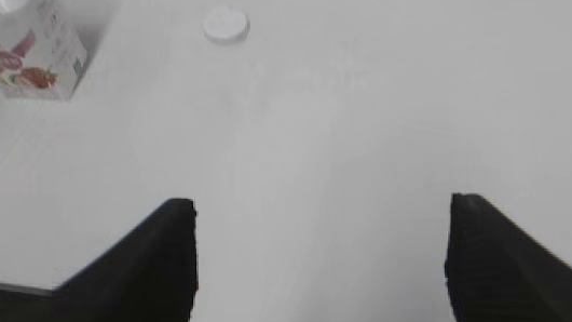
Query: Please tell me the depth of the bottle located at column 33, row 53 as seen from the camera. Measure in inches.
Result: 15.0 inches
Query: Tell me which way, left or right, the TCP should go for the bottle located at column 33, row 53.
Result: Left
